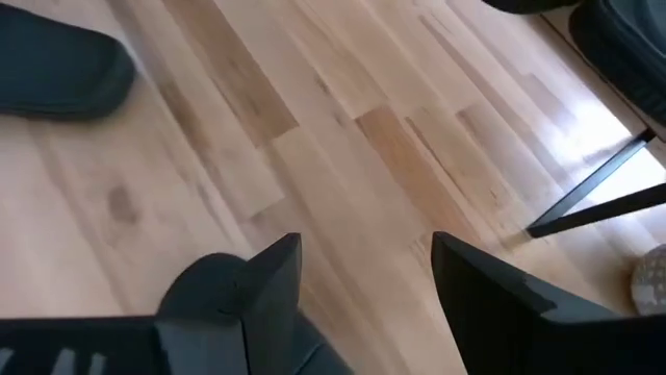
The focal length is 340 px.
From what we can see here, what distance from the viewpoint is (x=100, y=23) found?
30.0cm

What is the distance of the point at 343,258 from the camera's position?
0.867 feet

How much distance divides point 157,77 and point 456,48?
292mm

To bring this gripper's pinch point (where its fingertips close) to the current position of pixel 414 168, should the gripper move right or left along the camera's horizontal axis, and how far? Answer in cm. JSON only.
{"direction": "right", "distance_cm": 5.6}

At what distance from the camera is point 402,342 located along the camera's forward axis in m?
0.251

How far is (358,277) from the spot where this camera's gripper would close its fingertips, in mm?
160

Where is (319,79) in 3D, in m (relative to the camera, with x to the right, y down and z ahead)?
(-0.019, -0.101, 0.314)

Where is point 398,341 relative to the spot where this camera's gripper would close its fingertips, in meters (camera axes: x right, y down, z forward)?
(0.033, 0.096, 0.142)

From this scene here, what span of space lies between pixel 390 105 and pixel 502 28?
0.577 feet

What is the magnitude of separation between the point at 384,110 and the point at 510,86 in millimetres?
143

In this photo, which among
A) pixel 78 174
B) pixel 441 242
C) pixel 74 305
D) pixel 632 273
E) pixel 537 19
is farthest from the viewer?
pixel 537 19

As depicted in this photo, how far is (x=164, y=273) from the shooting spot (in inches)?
9.50

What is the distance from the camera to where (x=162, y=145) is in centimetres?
27.2

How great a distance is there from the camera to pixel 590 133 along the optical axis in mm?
343

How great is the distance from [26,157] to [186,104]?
0.122 m

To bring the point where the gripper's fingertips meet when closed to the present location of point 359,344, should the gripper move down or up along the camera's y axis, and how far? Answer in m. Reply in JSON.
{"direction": "down", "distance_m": 0.096}

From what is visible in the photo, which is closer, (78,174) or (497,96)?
(78,174)

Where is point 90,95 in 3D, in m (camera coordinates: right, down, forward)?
(-0.188, -0.070, 0.250)

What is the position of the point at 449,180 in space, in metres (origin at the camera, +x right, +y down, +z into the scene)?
(0.097, -0.007, 0.301)

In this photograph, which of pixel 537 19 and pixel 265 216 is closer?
pixel 265 216

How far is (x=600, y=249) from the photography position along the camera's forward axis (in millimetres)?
302

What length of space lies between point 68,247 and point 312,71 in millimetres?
240

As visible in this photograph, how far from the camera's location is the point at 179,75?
29.4cm

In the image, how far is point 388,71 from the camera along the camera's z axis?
0.329 meters

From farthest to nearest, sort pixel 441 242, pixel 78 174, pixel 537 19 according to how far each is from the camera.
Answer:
pixel 537 19, pixel 78 174, pixel 441 242

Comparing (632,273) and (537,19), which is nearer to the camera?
(632,273)

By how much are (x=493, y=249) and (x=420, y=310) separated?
0.085 m
